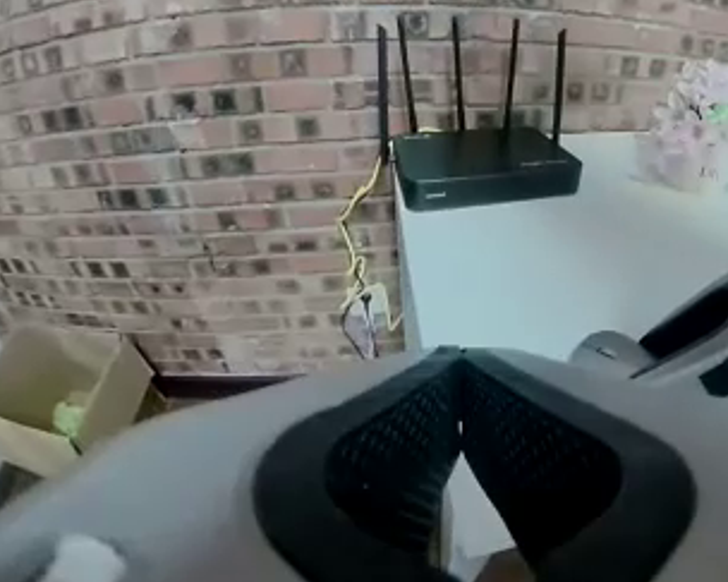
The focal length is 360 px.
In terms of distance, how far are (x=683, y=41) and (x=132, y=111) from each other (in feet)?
3.763

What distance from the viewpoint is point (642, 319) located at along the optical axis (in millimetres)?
271

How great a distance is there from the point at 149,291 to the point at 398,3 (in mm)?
865

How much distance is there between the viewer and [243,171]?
0.682 m

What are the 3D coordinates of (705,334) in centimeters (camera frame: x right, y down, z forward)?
(24.0, 5.2, 20.1)

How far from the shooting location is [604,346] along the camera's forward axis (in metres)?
0.236

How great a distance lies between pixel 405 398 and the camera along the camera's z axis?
3.58 inches

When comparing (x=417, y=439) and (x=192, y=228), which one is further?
(x=192, y=228)

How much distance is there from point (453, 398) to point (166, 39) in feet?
2.334

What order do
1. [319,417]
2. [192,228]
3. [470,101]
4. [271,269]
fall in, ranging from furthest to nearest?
1. [271,269]
2. [192,228]
3. [470,101]
4. [319,417]

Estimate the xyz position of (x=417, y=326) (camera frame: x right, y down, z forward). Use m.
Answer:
(0.046, 0.032, 0.322)

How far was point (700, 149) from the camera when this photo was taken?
0.321 metres

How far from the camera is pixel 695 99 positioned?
1.017 feet

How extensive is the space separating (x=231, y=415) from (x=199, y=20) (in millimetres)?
666

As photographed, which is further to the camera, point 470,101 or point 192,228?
point 192,228

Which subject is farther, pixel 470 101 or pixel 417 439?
pixel 470 101

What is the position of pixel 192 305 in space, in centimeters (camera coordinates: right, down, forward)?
(-42.6, 5.0, 93.1)

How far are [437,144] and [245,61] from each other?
1.204 feet

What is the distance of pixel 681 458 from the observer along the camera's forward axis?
5.1 centimetres

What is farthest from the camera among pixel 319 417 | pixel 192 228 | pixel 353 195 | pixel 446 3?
pixel 192 228

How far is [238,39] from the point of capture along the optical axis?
1.688ft

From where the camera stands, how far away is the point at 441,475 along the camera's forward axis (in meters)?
0.113

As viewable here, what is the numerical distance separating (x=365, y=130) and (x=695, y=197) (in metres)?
0.574
